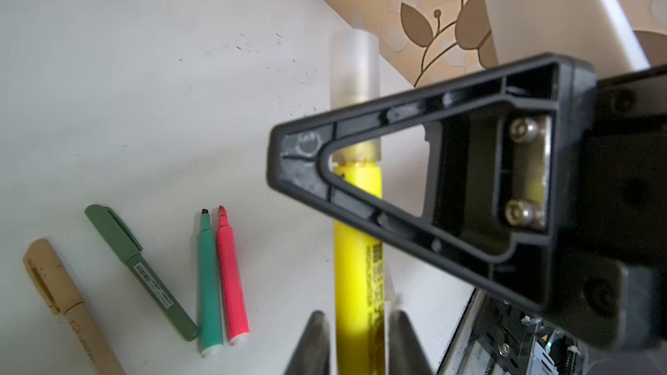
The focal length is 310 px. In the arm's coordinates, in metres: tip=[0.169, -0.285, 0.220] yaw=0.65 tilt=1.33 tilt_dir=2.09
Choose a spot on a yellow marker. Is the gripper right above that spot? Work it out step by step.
Yellow marker: at (357, 270)
Going straight down, the gripper lands at: (360, 327)
Gap right in the picture ≈ -0.010 m
Gap up in the picture ≈ 0.007 m
Picture right, in the arm's axes = (cos(yaw), sin(yaw)) = (cos(0.65), sin(0.65)) = (0.796, 0.605)
Picture up, in the arm's axes = (-sin(yaw), cos(yaw)) = (-0.605, 0.796)
Move = gap right × picture right + gap up × picture up = -0.010 × (0.796, 0.605) + 0.007 × (-0.605, 0.796) = (-0.012, 0.000) m
New position = tip + move = (0.169, -0.285) + (-0.012, 0.000) = (0.157, -0.285) m
Distance to move = √((-0.012)² + 0.000²) = 0.012 m
Lined up (within 0.02 m)? 0.012 < 0.02, so yes
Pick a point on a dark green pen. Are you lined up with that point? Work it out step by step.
Dark green pen: at (141, 270)
Going straight down, the gripper lands at: (360, 327)
Gap right in the picture ≈ -0.099 m
Gap up in the picture ≈ 0.086 m
Picture right, in the arm's axes = (cos(yaw), sin(yaw)) = (cos(0.65), sin(0.65)) = (0.796, 0.605)
Picture up, in the arm's axes = (-sin(yaw), cos(yaw)) = (-0.605, 0.796)
Move = gap right × picture right + gap up × picture up = -0.099 × (0.796, 0.605) + 0.086 × (-0.605, 0.796) = (-0.131, 0.009) m
New position = tip + move = (0.169, -0.285) + (-0.131, 0.009) = (0.038, -0.276) m
Distance to move = √((-0.131)² + 0.009²) = 0.131 m
Lined up (within 0.02 m)? 0.131 ≥ 0.02, so no
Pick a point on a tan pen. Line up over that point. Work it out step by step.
Tan pen: at (79, 322)
Going straight down, the gripper lands at: (360, 327)
Gap right in the picture ≈ -0.119 m
Gap up in the picture ≈ 0.048 m
Picture right, in the arm's axes = (cos(yaw), sin(yaw)) = (cos(0.65), sin(0.65)) = (0.796, 0.605)
Picture up, in the arm's axes = (-sin(yaw), cos(yaw)) = (-0.605, 0.796)
Move = gap right × picture right + gap up × picture up = -0.119 × (0.796, 0.605) + 0.048 × (-0.605, 0.796) = (-0.124, -0.034) m
New position = tip + move = (0.169, -0.285) + (-0.124, -0.034) = (0.045, -0.319) m
Distance to move = √((-0.124)² + (-0.034)²) = 0.129 m
Lined up already (within 0.02 m)? 0.129 ≥ 0.02, so no
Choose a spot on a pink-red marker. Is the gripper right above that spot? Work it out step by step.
Pink-red marker: at (230, 284)
Going straight down, the gripper lands at: (360, 327)
Gap right in the picture ≈ -0.030 m
Gap up in the picture ≈ 0.089 m
Picture right, in the arm's axes = (cos(yaw), sin(yaw)) = (cos(0.65), sin(0.65)) = (0.796, 0.605)
Picture up, in the arm's axes = (-sin(yaw), cos(yaw)) = (-0.605, 0.796)
Move = gap right × picture right + gap up × picture up = -0.030 × (0.796, 0.605) + 0.089 × (-0.605, 0.796) = (-0.078, 0.053) m
New position = tip + move = (0.169, -0.285) + (-0.078, 0.053) = (0.091, -0.232) m
Distance to move = √((-0.078)² + 0.053²) = 0.094 m
Lined up (within 0.02 m)? 0.094 ≥ 0.02, so no
